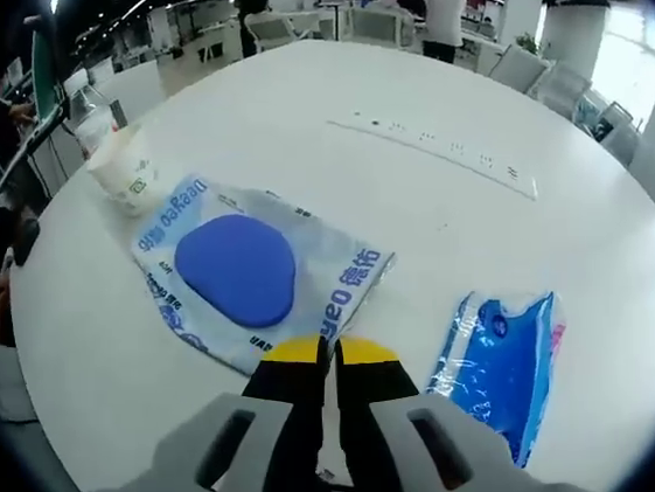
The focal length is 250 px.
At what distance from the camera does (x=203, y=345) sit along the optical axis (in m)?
0.141

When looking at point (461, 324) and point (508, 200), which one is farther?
point (508, 200)

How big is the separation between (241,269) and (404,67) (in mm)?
606

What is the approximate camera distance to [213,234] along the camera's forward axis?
0.185m

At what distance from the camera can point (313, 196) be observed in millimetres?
224

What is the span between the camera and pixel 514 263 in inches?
7.00

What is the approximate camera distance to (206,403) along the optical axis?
125 mm

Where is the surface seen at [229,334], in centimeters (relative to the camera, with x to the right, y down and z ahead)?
(-6.4, 5.9, 14.7)

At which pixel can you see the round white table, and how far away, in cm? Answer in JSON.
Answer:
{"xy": [301, 95], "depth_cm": 35.8}

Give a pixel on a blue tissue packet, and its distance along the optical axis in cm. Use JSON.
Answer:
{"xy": [497, 367], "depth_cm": 12.1}

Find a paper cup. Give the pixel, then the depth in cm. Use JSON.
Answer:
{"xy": [123, 174], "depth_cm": 16.9}

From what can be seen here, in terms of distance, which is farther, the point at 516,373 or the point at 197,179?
the point at 197,179

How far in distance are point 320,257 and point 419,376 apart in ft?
0.350

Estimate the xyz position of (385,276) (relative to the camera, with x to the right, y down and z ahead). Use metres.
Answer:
(0.043, 0.023, 0.178)

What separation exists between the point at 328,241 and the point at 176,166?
23.4cm

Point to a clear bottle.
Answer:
(92, 118)

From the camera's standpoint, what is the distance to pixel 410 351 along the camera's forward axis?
0.147 meters

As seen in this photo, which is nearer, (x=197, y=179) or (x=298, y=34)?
(x=197, y=179)

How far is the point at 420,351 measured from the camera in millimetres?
146

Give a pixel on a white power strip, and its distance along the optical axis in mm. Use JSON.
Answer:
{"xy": [437, 146], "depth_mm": 270}

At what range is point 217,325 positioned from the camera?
150mm

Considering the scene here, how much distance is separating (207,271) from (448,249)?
0.631ft

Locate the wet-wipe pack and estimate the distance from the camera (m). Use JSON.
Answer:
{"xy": [258, 283], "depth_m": 0.163}
